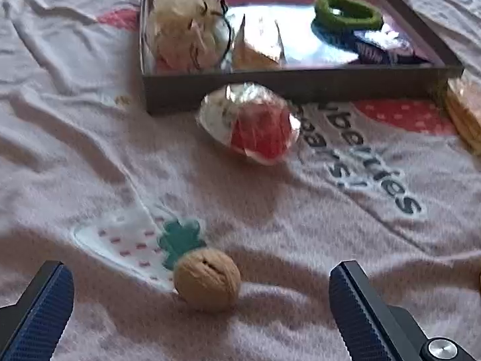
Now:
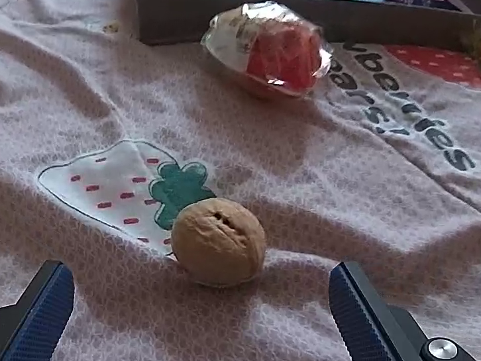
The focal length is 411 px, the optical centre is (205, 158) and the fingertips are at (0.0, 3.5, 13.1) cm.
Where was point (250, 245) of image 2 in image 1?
[227, 282]
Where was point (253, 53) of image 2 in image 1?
[235, 131]
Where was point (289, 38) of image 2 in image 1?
[263, 118]
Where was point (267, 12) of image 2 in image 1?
[246, 94]
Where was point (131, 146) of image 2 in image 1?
[143, 207]
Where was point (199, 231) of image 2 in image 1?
[192, 273]
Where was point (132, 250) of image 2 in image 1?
[146, 286]
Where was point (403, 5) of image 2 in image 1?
[371, 66]
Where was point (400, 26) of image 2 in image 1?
[370, 83]
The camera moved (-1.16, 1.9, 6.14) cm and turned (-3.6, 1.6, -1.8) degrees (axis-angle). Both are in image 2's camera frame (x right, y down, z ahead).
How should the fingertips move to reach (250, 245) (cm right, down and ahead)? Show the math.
Same point in image 1: (227, 282)
Lens distortion: small
Corrected for the turn = (227, 282) rotated by (3.6, -1.6, 1.8) degrees = (212, 255)
Shift in x = 212 − 250 = -38 px
Pixels from centre = 212 − 205 = 7 px
Depth = (focal length × move right − pixels from centre × move ahead) / shift = (411 × (-1.16) − 7 × 6.14) / (-38) = (-476.76 − 42.98) / (-38) = -519.74 / (-38) = 13.7 cm
Right of the camera = (x − centre x) × depth / focal length = (250 − 205) × 13.7 / 411 = 1.5 cm
Down from the camera = (y − centre y) × depth / focal length = (245 − 158) × 13.7 / 411 = 2.9 cm
From the fingertips = (right, down, depth) − fingertips = (1.5, 2.9, 13.7) − (0.0, 3.5, 13.1) = (1.5, -0.6, 0.6) cm
Between the fingers? maybe
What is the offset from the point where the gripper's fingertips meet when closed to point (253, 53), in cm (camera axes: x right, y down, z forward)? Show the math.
Same point in image 1: (235, 131)
Lens distortion: small
Corrected for the turn = (235, 131) rotated by (3.6, -1.6, 1.8) degrees = (225, 106)
Shift in y = 106 − 53 = 53 px
Pixels from centre = 106 − 158 = -52 px
Depth = (focal length × move down − pixels from centre × move ahead) / shift = (411 × 1.9 − (-52) × 6.14) / 53 = (780.9 − (-319.28)) / 53 = 1100.18 / 53 = 20.8 cm
Right of the camera = (x − centre x) × depth / focal length = (253 − 205) × 20.8 / 411 = 2.4 cm
Down from the camera = (y − centre y) × depth / focal length = (53 − 158) × 20.8 / 411 = -5.3 cm
From the fingertips = (right, down, depth) − fingertips = (2.4, -5.3, 20.8) − (0.0, 3.5, 13.1) = (2.4, -8.8, 7.7) cm
Between the fingers? no
